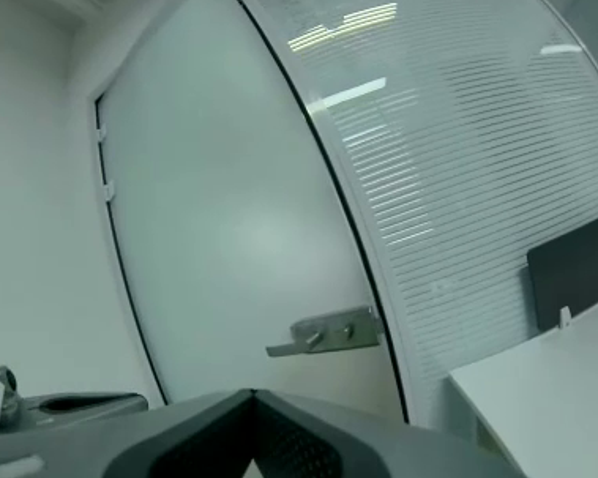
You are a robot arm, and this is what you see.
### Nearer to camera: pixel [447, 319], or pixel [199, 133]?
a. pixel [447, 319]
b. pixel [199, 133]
a

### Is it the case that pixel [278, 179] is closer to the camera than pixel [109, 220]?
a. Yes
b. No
a

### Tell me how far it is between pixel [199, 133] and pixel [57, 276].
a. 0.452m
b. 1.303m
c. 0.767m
c

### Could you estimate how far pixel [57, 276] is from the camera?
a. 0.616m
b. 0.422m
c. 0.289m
a

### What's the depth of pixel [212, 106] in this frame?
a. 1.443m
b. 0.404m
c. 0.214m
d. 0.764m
d

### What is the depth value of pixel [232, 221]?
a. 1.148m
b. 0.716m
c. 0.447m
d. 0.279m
b

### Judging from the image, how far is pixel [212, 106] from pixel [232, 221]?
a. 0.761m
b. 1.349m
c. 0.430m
c

